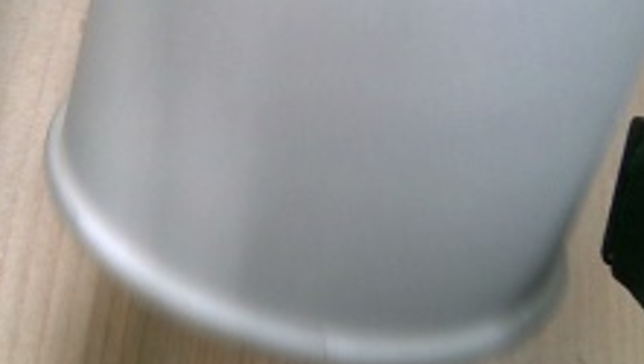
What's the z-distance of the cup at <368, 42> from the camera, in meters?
0.054 meters
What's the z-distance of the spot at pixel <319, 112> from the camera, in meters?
0.055 meters
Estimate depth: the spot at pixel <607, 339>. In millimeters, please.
184 millimeters
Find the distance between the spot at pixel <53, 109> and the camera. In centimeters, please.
15.8 centimeters
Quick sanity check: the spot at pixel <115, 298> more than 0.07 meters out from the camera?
Yes
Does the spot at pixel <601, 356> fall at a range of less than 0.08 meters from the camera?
No
